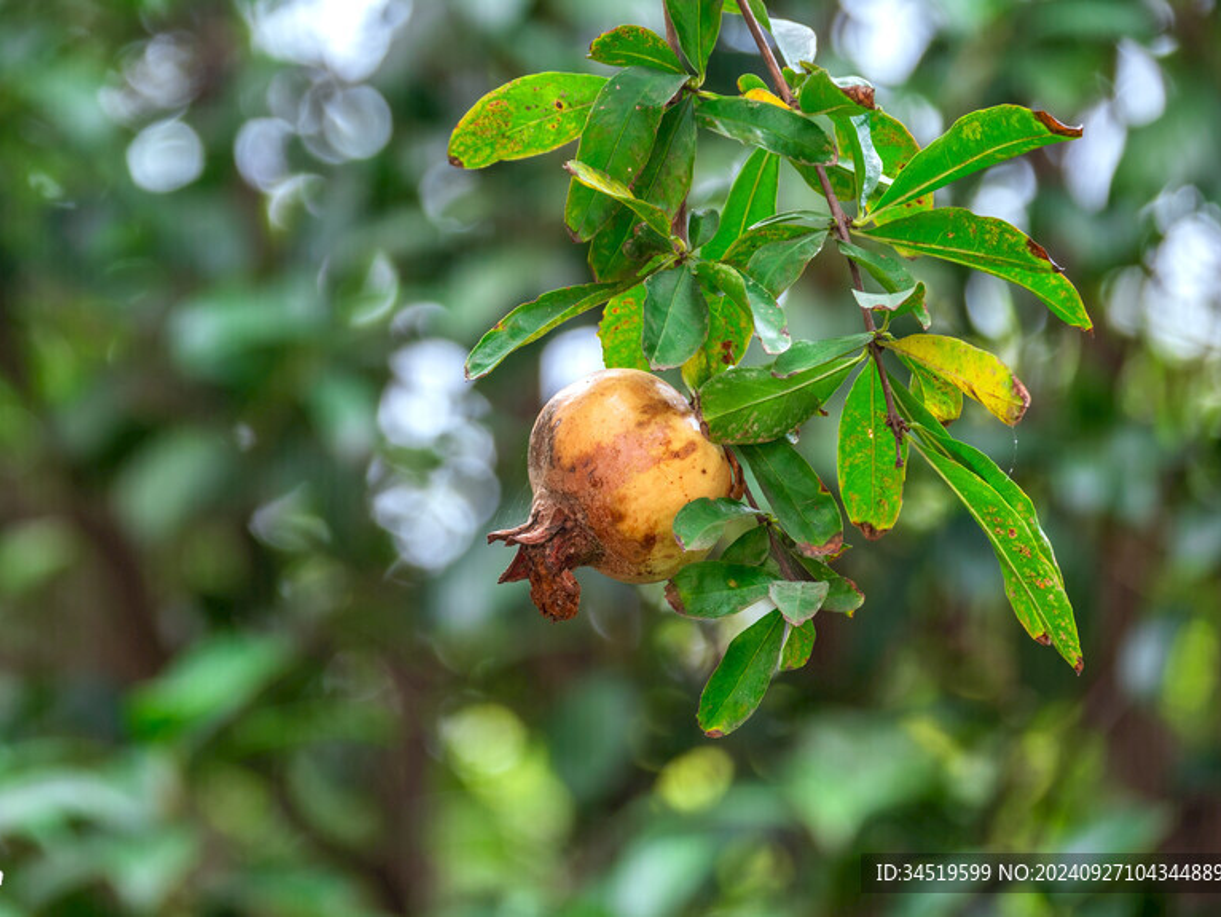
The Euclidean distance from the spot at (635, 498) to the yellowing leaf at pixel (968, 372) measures 9.5 cm.
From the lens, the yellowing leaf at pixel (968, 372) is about 52.7 cm away.
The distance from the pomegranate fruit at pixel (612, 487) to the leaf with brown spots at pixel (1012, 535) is 10.6 cm.
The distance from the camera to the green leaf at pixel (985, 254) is 52.5 cm.
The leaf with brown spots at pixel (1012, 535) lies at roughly 52.5 cm from the camera.
